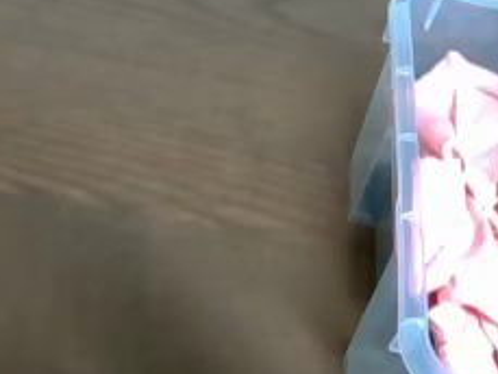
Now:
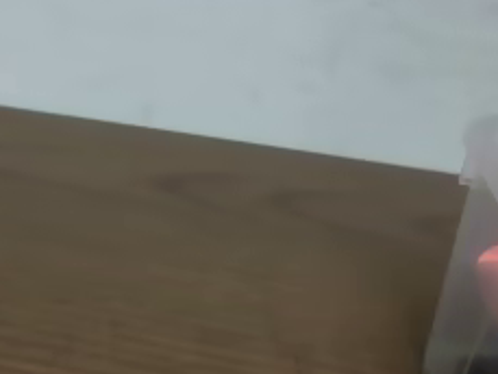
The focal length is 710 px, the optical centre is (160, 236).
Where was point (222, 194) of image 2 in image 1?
out of view
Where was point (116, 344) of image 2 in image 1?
[122, 143]
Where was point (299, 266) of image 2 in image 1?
[271, 72]
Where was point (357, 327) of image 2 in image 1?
[308, 128]
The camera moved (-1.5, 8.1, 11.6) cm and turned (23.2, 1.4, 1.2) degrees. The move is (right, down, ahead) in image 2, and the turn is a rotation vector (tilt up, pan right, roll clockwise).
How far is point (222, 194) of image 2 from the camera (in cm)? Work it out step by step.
Match in image 1: out of view, so can't triangulate
Depth by eye ≈ 52.8 cm
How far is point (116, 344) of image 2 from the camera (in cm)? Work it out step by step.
Match in image 1: (122, 143)
Lens distortion: small
With the camera's turn undone = (122, 143) rotated by (-23.2, -1.4, -1.2) degrees = (104, 437)
Disparity in y = 437 - 344 = 93 px
Pixels from centre = 437 - 236 = 201 px
Depth = (focal length * move down - pixels from centre * move ahead) / disparity = (710 * 8.1 - 201 * 11.6) / 93 = (5751 - 2331.6) / 93 = 3419.4 / 93 = 36.8 cm
